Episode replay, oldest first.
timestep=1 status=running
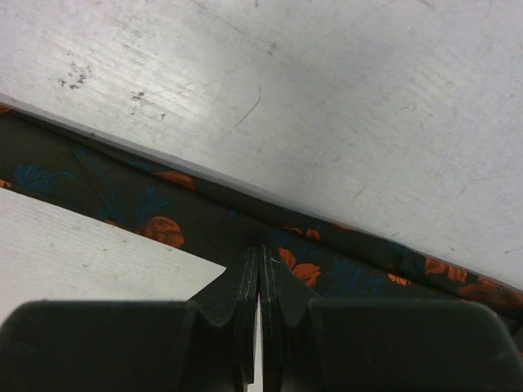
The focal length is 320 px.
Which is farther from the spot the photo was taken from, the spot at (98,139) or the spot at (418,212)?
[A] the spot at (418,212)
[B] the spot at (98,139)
A
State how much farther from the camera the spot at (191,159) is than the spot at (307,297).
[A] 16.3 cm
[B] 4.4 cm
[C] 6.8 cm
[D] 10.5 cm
C
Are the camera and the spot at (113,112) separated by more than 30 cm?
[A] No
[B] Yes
A
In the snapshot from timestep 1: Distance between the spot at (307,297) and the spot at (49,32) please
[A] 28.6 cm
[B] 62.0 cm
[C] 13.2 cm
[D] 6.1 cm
C
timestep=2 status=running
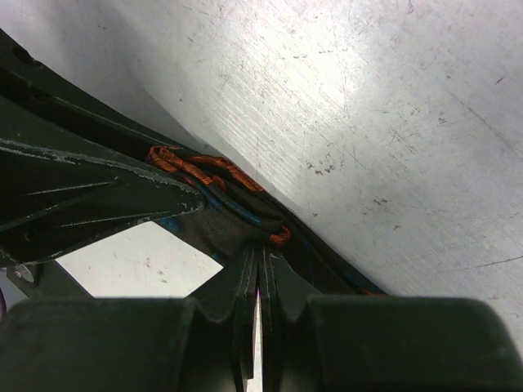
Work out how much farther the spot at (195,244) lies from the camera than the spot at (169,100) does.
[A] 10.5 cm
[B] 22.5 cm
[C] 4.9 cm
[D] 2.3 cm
D
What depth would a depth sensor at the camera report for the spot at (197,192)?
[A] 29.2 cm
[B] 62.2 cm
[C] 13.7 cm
C
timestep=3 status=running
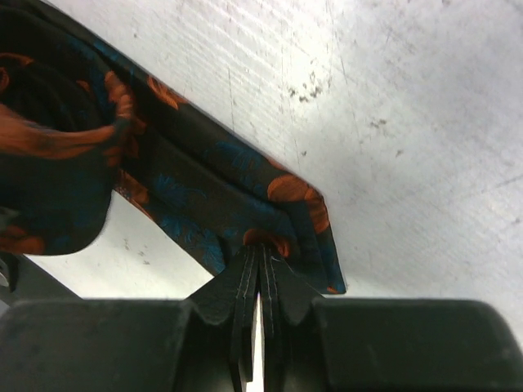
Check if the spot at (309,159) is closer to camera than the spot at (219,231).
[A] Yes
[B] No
A
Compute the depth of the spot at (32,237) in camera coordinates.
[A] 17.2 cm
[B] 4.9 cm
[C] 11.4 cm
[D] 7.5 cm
C
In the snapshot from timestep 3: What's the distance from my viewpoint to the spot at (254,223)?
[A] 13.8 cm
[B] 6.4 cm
A
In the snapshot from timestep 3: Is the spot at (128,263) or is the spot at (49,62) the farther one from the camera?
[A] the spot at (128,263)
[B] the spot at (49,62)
A
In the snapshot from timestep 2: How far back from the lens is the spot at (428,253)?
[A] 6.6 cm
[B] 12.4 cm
B
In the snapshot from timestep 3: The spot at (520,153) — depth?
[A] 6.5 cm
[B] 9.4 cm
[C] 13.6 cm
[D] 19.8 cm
B
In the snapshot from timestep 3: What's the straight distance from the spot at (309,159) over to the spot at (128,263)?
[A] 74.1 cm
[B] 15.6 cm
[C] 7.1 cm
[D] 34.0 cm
B
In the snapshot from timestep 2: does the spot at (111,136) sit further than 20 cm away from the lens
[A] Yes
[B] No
B
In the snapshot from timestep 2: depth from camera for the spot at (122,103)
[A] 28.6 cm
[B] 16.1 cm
B
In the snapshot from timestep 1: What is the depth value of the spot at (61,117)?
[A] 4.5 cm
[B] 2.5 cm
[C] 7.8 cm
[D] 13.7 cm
D
